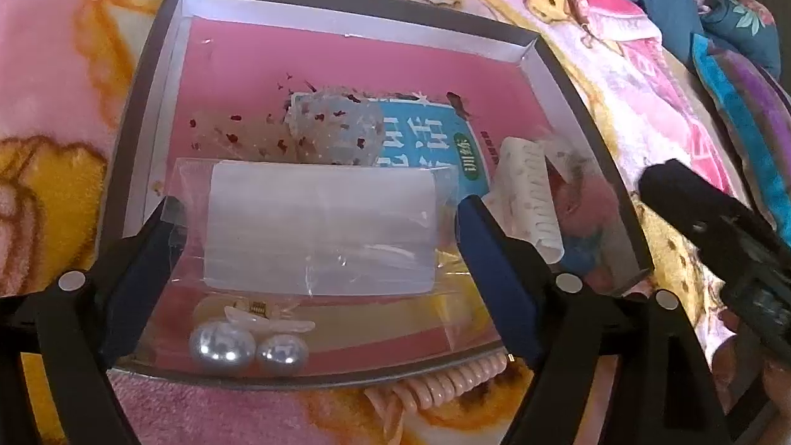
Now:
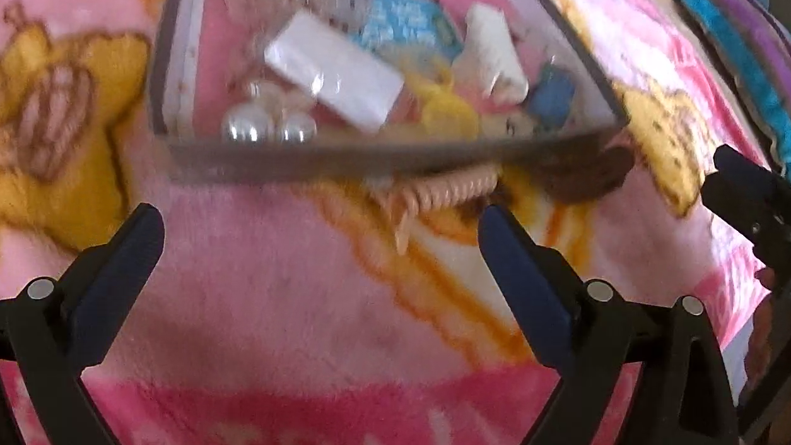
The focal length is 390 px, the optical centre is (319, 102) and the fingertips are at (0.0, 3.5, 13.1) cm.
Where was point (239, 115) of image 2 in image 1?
[213, 333]
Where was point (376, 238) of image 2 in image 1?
[365, 436]
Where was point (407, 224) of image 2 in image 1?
[402, 424]
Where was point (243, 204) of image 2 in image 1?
[218, 403]
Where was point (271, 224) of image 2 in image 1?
[250, 424]
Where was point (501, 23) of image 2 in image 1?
[533, 149]
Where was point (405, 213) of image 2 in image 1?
[402, 415]
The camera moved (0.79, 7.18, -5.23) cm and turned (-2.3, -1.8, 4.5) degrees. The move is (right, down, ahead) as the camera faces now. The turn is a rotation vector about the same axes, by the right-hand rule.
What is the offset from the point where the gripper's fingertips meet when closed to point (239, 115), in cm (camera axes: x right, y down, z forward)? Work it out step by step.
Same point in image 1: (213, 333)
Lens distortion: too large to triangulate
Estimated depth ≈ 17.1 cm
Right of the camera = (x - centre x) · depth / focal length = (239 - 319) · 17.1 / 390 = -3.5 cm
Down from the camera = (y - centre y) · depth / focal length = (115 - 102) · 17.1 / 390 = 0.6 cm
Offset = (right, down, depth) - fingertips = (-3.5, 0.6, 17.1) - (0.0, 3.5, 13.1) = (-3.5, -2.9, 4.0) cm
Between the fingers? no
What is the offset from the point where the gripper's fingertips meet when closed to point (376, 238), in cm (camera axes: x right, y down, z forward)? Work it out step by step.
Same point in image 1: (365, 436)
Lens distortion: too large to triangulate
Estimated depth ≈ 17.9 cm
Right of the camera ≈ 2.8 cm
Down from the camera ≈ 6.5 cm
Offset = (right, down, depth) - fingertips = (2.8, 6.5, 17.9) - (0.0, 3.5, 13.1) = (2.8, 3.0, 4.8) cm
Between the fingers? no
